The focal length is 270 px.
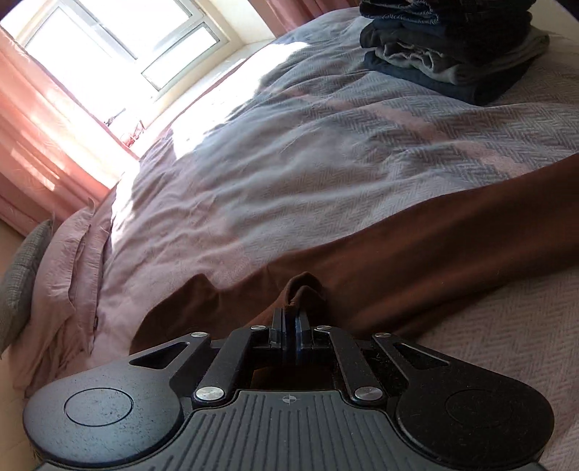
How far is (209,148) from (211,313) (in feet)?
1.42

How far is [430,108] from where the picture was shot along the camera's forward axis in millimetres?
294

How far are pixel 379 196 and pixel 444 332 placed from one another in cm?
15.5

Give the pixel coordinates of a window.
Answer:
(108,47)

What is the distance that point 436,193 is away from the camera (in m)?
0.23

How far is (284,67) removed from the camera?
66.5cm

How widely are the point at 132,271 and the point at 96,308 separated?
189 millimetres

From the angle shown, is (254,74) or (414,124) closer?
(414,124)

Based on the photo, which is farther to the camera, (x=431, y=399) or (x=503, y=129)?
(x=503, y=129)

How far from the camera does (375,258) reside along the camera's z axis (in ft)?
0.70

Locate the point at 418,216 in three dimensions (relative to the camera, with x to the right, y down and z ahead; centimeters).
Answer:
(10.6, -2.9, 20.9)

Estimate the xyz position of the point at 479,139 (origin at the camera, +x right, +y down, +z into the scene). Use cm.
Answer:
(21.7, -12.9, 23.8)

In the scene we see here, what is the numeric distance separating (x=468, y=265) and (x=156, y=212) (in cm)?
61.0

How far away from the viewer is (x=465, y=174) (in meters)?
0.23

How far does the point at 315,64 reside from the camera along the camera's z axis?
560 millimetres

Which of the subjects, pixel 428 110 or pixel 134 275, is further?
pixel 134 275

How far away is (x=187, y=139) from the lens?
0.74 meters

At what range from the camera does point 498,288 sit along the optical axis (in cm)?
15.7
